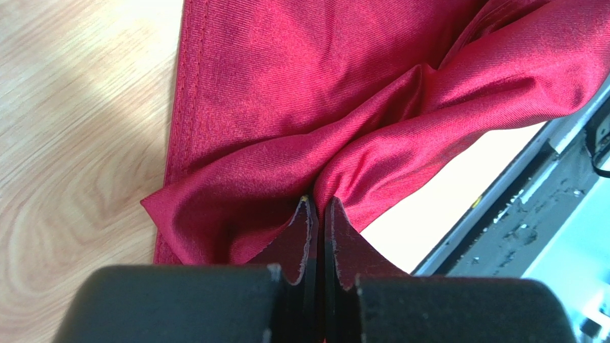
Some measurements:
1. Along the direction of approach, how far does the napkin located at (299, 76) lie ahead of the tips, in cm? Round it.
Roughly 3 cm
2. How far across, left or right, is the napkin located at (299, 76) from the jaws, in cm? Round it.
Left by 1 cm
